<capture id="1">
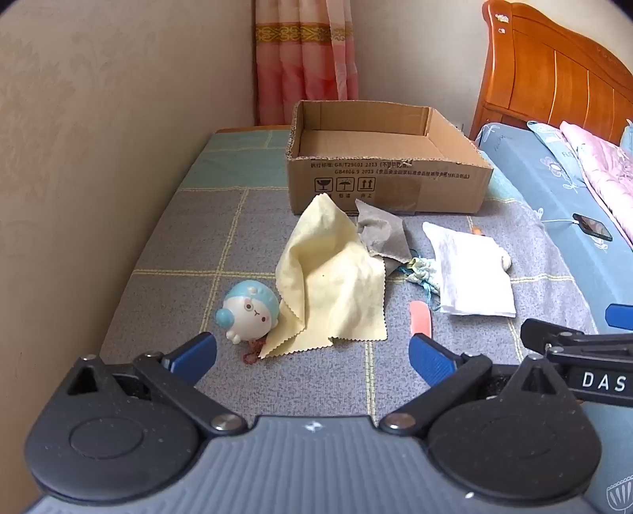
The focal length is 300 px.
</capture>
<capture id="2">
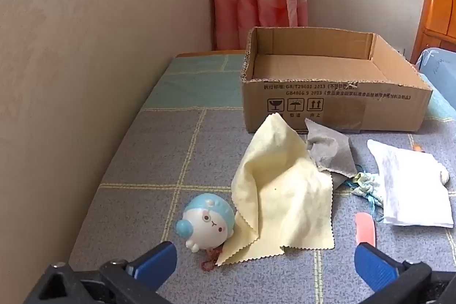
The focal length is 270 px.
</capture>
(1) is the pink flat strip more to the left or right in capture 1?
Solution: Right
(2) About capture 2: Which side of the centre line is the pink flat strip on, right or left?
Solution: Right
